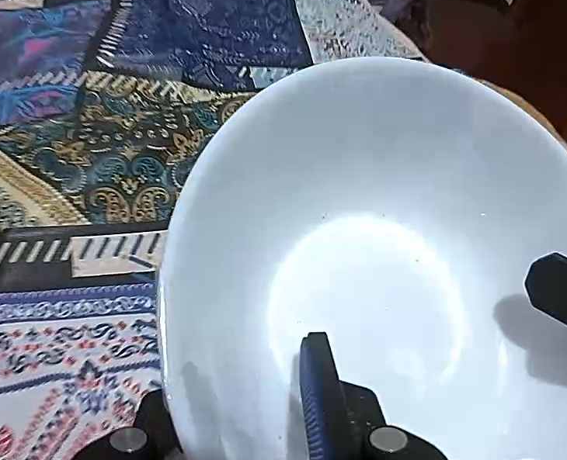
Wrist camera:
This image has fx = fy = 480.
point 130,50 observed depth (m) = 0.372
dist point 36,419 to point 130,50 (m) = 0.303
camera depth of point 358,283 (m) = 0.144
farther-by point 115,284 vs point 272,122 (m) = 0.139
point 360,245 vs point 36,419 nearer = point 360,245
